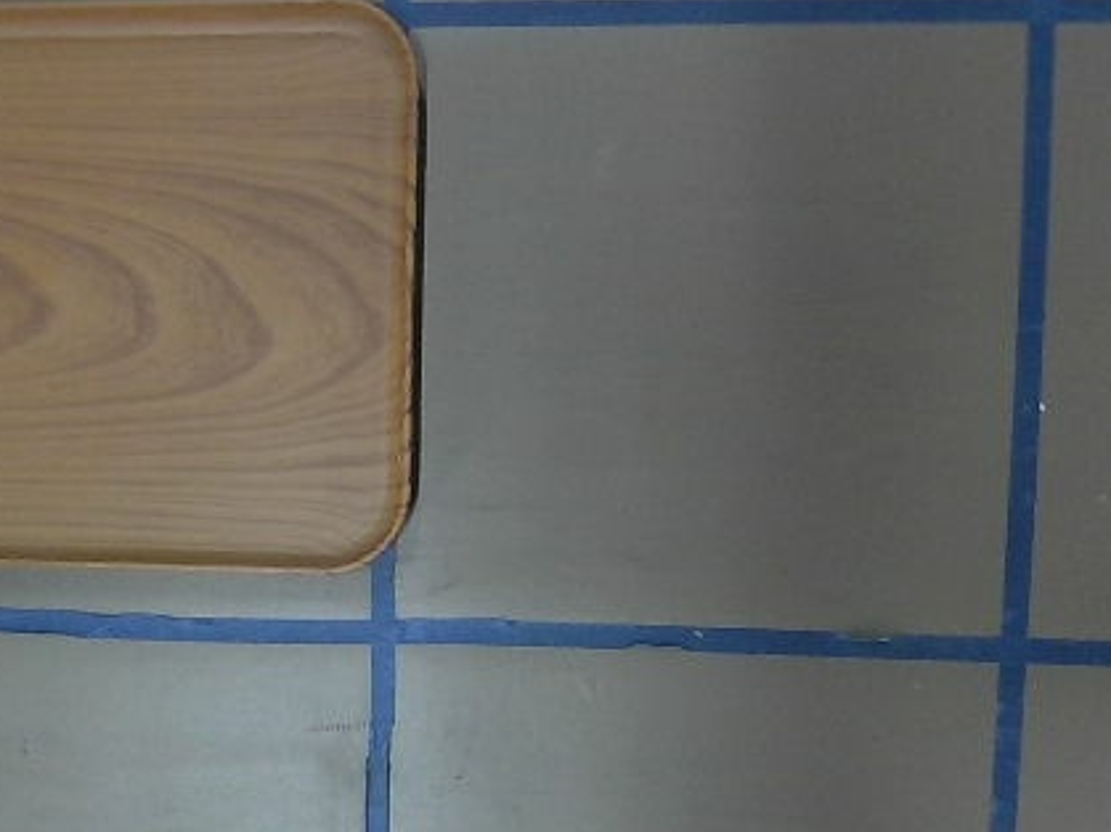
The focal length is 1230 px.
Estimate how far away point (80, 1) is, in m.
0.49
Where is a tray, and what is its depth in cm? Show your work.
Location: (41, 282)
Edge pixels: (41, 6), (41, 560)
Size in the image = 560 - 6 = 554 px
Real size ≈ 22.1 cm
Depth = focal length × real size / size in the image = 1230 × 22.1 / 554 = 49.1 cm
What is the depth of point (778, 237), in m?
0.47
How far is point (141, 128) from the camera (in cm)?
48.7
